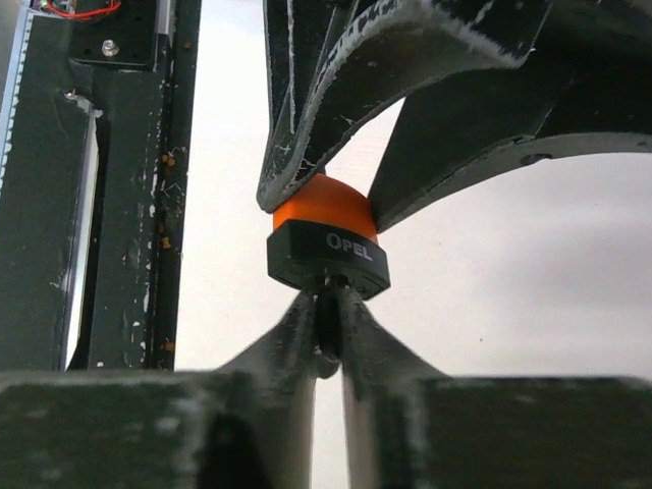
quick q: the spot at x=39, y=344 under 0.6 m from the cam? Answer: Yes.
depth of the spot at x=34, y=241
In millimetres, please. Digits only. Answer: 343
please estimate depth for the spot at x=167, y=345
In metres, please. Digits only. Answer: 0.349
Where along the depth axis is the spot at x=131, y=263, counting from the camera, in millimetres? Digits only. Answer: 356
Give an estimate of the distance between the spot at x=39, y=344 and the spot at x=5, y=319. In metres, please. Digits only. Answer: 0.032
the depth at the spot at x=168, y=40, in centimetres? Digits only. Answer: 41.8
